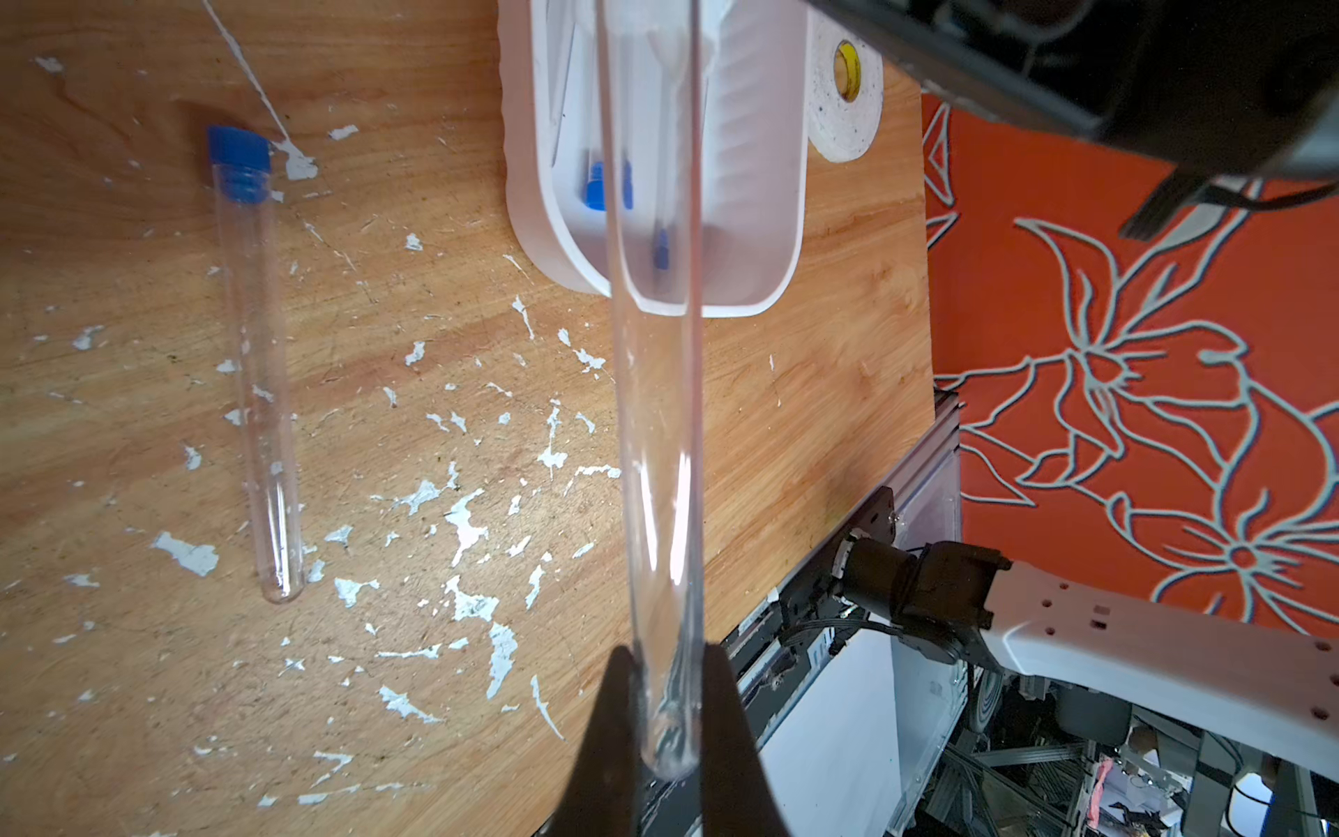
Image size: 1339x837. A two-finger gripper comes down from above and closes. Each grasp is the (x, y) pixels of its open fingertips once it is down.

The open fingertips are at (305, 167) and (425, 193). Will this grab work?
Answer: No

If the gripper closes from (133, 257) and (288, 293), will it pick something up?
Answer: No

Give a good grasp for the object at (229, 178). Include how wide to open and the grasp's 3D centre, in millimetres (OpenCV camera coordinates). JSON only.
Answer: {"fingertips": [[165, 161], [311, 187]], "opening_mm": 38, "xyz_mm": [-153, -76, 165]}

